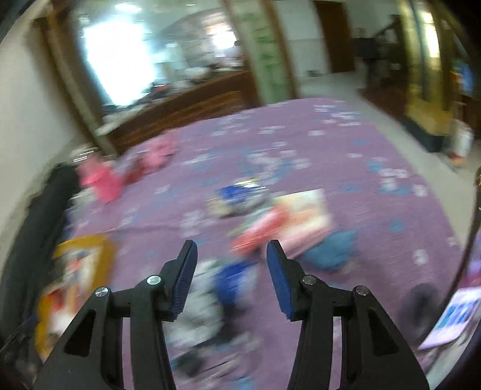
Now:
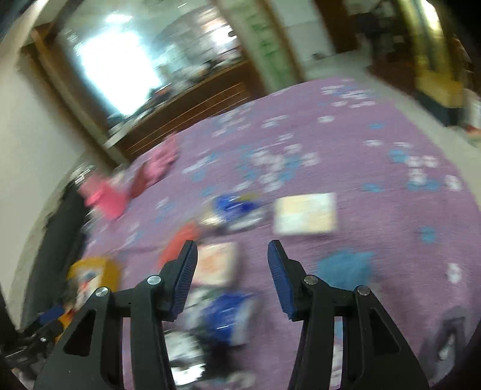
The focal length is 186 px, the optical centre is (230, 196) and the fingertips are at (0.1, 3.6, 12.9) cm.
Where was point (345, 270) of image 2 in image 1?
[329, 248]
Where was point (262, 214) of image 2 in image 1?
[259, 204]
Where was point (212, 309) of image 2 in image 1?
[219, 275]
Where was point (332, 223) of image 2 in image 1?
[320, 214]
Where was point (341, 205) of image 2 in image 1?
[326, 199]
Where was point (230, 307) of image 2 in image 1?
[236, 273]
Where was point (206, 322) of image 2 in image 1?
[215, 286]
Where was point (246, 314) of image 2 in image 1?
[252, 277]
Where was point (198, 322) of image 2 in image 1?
[207, 287]
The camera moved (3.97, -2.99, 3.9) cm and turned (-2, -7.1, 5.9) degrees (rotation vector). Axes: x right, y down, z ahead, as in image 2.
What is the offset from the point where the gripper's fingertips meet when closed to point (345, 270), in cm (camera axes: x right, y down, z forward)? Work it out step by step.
In image 1: (329, 248)
Lens distortion: too large to triangulate
Estimated depth ≈ 14.5 cm
Right of the camera ≈ 11.2 cm
Down from the camera ≈ 7.2 cm
Offset = (right, down, depth) - fingertips = (11.2, 7.2, 14.5) - (0.1, 3.6, 12.9) = (11.1, 3.6, 1.6) cm
Between the fingers? no
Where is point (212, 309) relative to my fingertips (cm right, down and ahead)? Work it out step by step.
In image 1: (219, 275)
Lens distortion: too large to triangulate
Estimated depth ≈ 16.2 cm
Right of the camera ≈ -1.9 cm
Down from the camera ≈ 11.4 cm
Offset = (right, down, depth) - fingertips = (-1.9, 11.4, 16.2) - (0.1, 3.6, 12.9) = (-2.0, 7.8, 3.3) cm
Between the fingers? no
